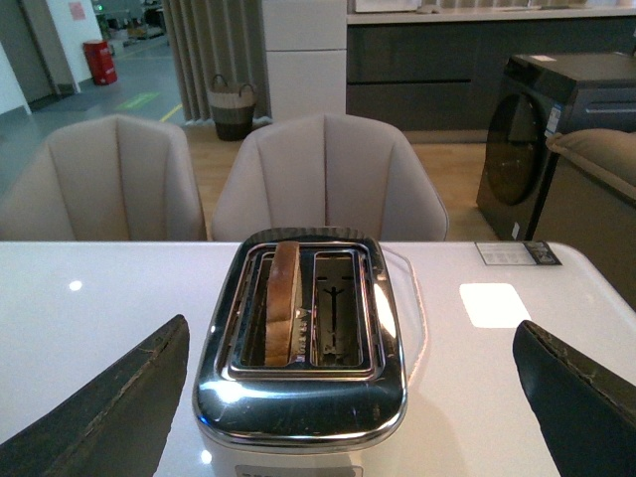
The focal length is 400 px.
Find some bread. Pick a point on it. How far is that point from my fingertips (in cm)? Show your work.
Where the fingertips would meet: at (349, 331), depth: about 10.0 cm
Bread: at (283, 299), depth: about 29.6 cm
Forward = object depth - fingertip depth = 29.6 - 10.0 = 19.6 cm
Right of the fingertips: about -3.3 cm
Down from the fingertips: about 2.0 cm
Distance = sqrt(forward^2 + right^2 + down^2) = sqrt(19.6^2 + (-3.3)^2 + 2.0^2) = 20.0 cm
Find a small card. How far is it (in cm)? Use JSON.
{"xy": [517, 253], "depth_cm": 72.2}
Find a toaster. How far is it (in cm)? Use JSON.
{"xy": [299, 398], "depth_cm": 26.4}
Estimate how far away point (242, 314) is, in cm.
33.7
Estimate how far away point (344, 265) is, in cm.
41.1
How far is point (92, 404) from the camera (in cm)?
6.9
